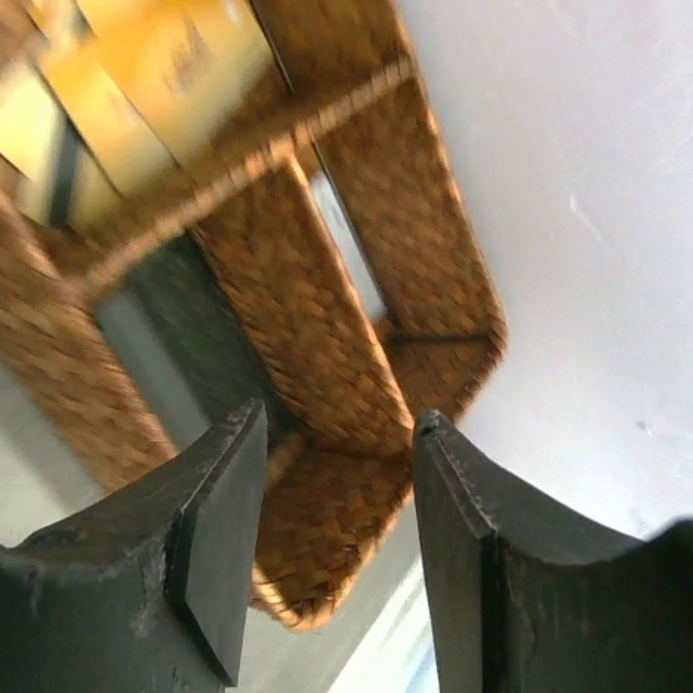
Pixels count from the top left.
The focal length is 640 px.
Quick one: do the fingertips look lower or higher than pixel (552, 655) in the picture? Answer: higher
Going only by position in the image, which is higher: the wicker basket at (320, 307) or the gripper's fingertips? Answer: the wicker basket at (320, 307)
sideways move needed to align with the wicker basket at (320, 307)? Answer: left 0.8 cm
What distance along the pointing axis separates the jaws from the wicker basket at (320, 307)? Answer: 9.8 cm
